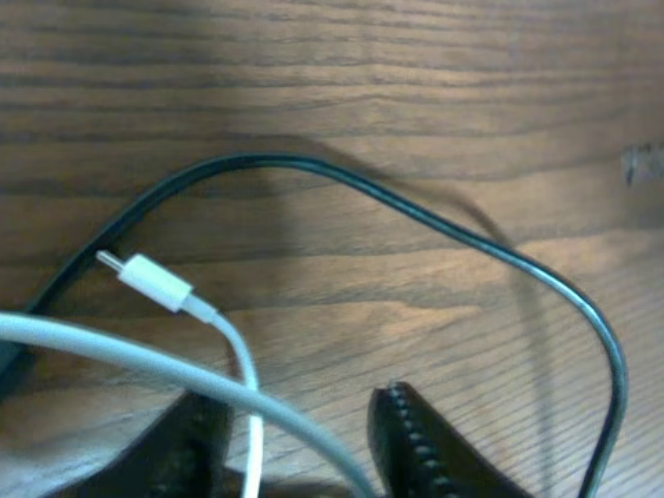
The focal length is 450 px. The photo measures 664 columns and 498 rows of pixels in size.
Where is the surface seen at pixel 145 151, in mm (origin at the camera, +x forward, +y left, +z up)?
(116, 49, 26)

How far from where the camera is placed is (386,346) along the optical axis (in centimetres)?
14.9

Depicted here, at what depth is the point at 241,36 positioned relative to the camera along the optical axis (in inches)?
5.11

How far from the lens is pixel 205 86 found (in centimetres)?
12.4

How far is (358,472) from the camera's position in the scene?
139 millimetres

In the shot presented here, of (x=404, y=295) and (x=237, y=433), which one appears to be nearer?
(x=237, y=433)

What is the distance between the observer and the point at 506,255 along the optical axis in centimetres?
17.6

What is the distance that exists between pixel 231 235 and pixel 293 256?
0.020m

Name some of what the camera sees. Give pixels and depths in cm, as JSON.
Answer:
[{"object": "white plug", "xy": [155, 282], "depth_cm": 11.2}]

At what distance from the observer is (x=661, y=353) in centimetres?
22.2

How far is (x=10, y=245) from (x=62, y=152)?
0.026 m

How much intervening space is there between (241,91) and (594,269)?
166 mm

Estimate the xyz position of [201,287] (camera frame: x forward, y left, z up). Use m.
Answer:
(0.122, 0.036, -0.010)

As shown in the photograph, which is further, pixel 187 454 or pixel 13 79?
pixel 13 79

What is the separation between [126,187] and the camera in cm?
11.4

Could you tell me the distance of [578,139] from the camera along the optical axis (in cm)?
19.9

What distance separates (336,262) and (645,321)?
0.165 meters

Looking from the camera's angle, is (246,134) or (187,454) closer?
(187,454)
